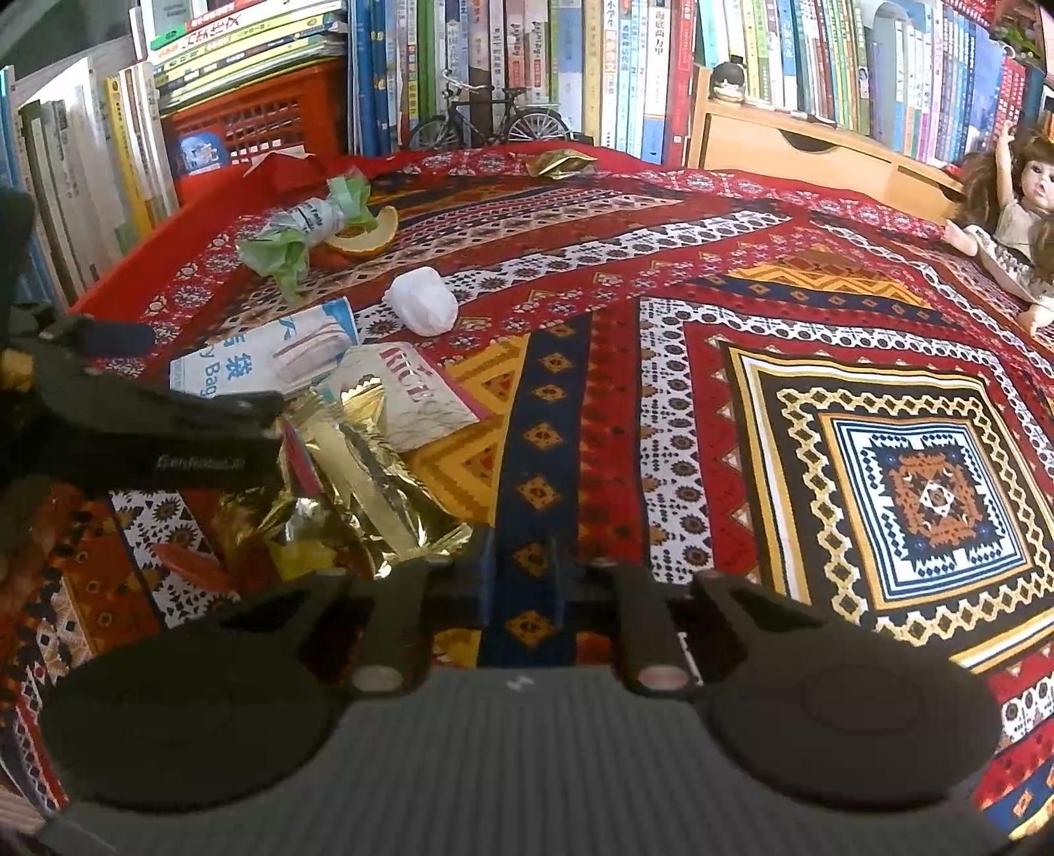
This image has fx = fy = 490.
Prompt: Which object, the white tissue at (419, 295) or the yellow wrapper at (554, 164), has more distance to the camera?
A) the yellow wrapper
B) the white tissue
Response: A

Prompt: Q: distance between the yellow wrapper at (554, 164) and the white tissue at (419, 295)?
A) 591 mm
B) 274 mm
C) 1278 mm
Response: B

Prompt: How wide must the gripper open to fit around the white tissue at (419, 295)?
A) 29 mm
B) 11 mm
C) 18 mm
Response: A

